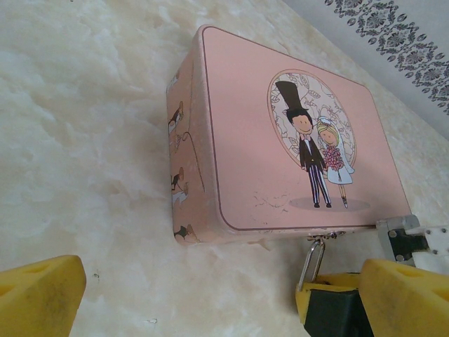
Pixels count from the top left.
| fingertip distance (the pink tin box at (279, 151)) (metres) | 0.149 |
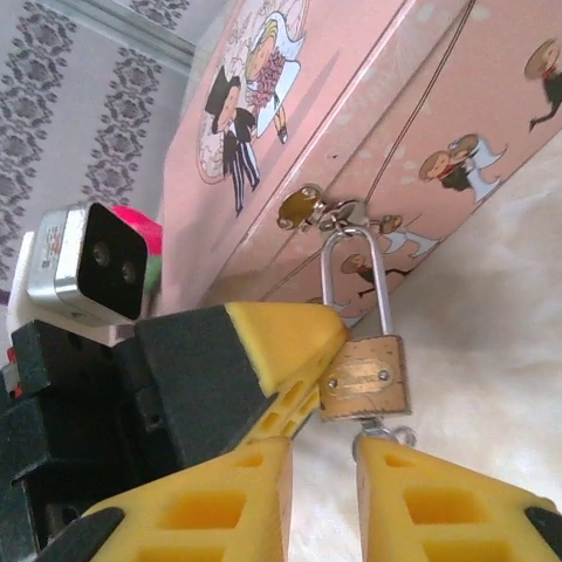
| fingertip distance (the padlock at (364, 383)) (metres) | 0.059 |
